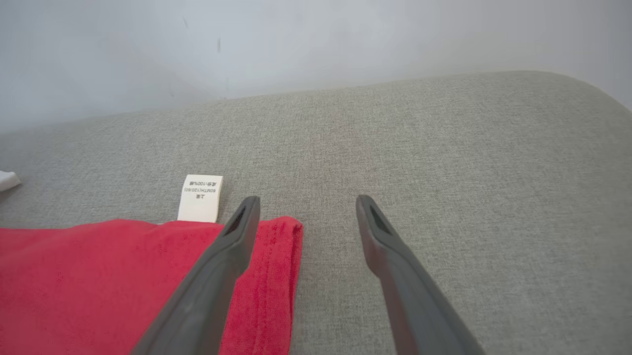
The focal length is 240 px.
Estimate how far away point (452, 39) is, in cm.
32.4
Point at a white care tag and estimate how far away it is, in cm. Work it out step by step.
Location: (203, 185)
Endpoints: (197, 221), (203, 175)
Span in pixels = √((203 − 197)² + (221 − 175)²) = 46 px
Physical span ≈ 3.0 cm
Distance = focal length × physical span / span in pixels = 240 × 3.0 / 46 = 15.7 cm
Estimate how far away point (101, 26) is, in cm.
32.0
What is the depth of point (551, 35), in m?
0.31
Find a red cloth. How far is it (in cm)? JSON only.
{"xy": [93, 275], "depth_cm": 13.8}
